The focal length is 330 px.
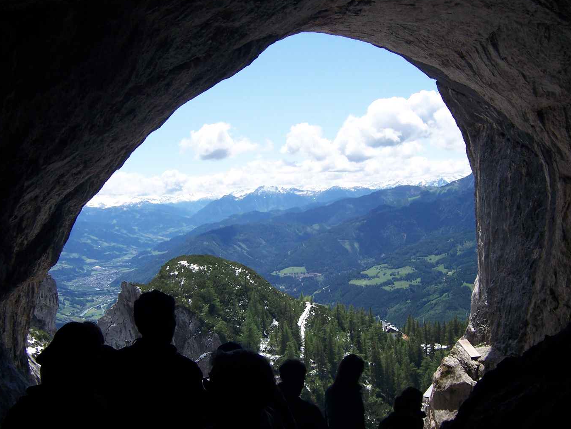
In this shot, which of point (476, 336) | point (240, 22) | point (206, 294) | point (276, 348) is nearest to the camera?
point (240, 22)

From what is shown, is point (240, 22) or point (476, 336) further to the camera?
point (476, 336)

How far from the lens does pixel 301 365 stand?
5686mm

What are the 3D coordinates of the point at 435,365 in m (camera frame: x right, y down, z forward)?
(22.61, 22.78, 49.89)

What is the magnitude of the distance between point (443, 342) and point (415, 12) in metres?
64.5

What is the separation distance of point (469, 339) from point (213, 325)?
191ft

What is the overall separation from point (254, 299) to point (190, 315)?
18187mm

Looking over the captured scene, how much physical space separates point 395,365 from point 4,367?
55.9 meters

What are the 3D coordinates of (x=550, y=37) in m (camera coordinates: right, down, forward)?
(4.57, -3.04, 5.75)

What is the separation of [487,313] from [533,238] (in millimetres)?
4329

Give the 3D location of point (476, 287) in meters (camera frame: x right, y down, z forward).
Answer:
(9.87, 3.75, 17.10)

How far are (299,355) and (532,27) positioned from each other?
200 feet

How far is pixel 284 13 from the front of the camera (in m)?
7.18

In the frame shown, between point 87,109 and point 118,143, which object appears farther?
point 118,143

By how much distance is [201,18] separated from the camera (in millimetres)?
5898

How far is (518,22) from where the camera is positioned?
6.05 meters

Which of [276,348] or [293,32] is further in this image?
[276,348]

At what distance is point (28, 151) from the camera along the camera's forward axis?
504cm

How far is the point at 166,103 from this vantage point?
26.3ft

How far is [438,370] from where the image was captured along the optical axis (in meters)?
14.8

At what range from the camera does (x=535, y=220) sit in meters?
10.9

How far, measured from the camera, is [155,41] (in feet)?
18.8

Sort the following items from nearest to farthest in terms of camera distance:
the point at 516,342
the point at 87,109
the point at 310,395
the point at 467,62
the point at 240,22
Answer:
the point at 87,109 < the point at 240,22 < the point at 467,62 < the point at 516,342 < the point at 310,395
